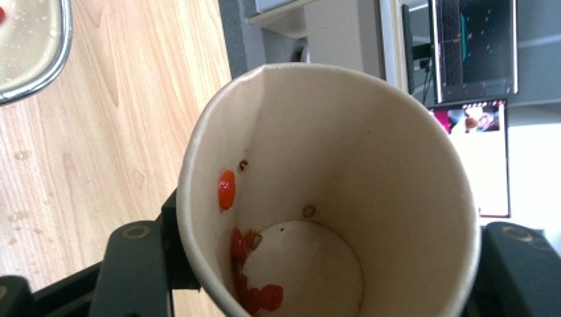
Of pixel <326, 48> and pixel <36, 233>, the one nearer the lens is pixel <36, 233>.
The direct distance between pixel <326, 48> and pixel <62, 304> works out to one hundred forty-six centimetres.
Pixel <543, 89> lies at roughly one hundred fifty-five centimetres from the camera.
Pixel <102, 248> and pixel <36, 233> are five centimetres apart.
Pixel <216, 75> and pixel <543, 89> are one hundred ninety-two centimetres apart.
